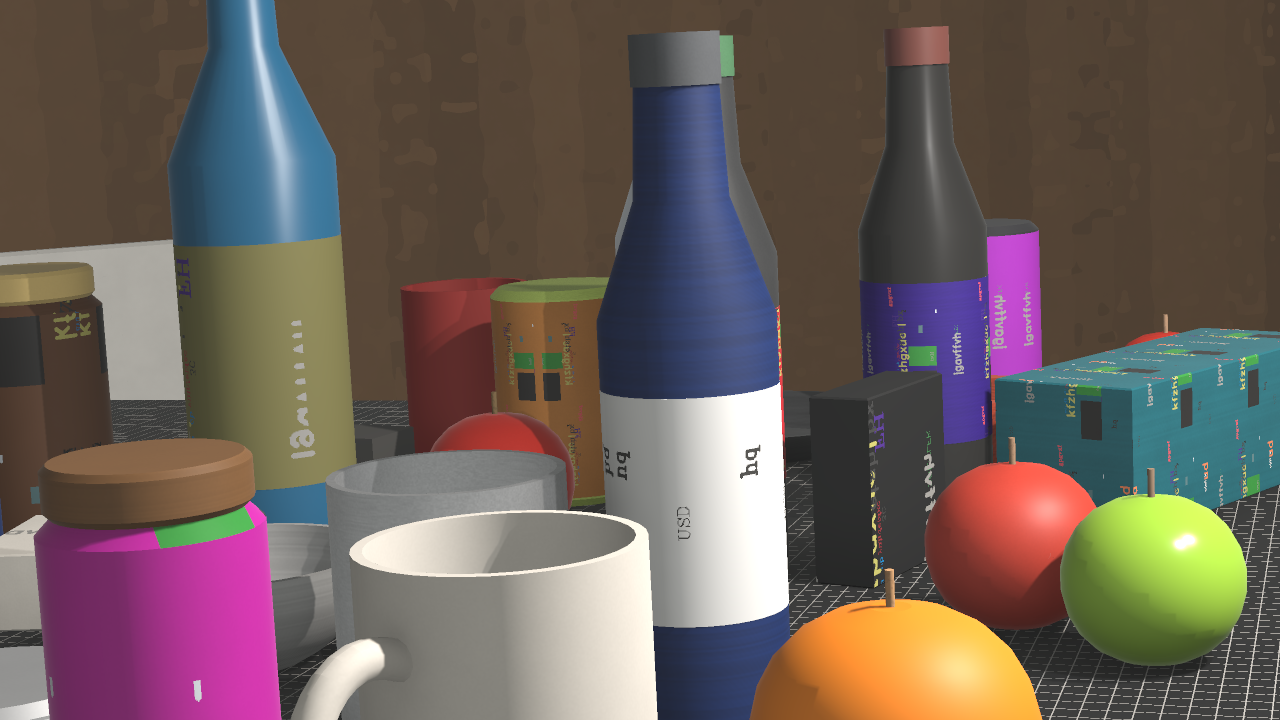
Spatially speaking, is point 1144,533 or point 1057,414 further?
point 1057,414

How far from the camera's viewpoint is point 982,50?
443.1cm

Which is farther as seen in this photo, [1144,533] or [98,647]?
[1144,533]

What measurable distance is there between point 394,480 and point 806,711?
0.242 meters

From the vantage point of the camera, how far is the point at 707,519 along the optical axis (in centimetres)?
70.6

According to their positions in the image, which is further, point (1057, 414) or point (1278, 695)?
point (1057, 414)

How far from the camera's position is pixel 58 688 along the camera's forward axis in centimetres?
60.0

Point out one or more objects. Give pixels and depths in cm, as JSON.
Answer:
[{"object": "jar", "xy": [156, 584], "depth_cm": 58.6}, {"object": "box", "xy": [1154, 417], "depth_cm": 98.4}]

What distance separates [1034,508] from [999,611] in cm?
4.1

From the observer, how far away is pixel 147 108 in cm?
380.6

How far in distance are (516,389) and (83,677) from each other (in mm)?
529

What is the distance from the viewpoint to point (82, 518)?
1.928 ft

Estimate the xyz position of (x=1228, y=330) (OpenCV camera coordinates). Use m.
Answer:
(0.306, -0.015, 1.140)

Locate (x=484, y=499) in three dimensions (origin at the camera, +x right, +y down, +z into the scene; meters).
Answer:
(-0.050, 0.045, 0.700)

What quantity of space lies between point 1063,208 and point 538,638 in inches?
163.76

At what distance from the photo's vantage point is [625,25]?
13.549 ft

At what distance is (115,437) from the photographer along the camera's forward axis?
55.09 inches

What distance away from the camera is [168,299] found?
3.047 metres
